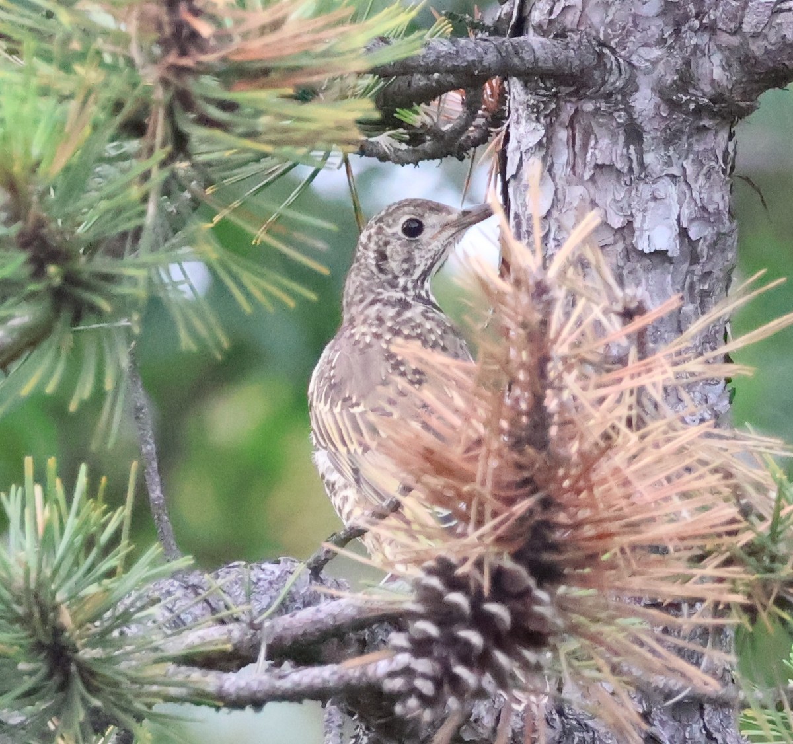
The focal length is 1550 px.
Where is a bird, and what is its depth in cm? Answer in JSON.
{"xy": [378, 355], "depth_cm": 75.9}
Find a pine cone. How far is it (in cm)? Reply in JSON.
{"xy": [468, 635], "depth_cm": 43.8}
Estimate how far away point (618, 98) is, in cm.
59.1
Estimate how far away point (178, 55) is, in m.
0.44
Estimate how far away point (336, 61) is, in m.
0.46
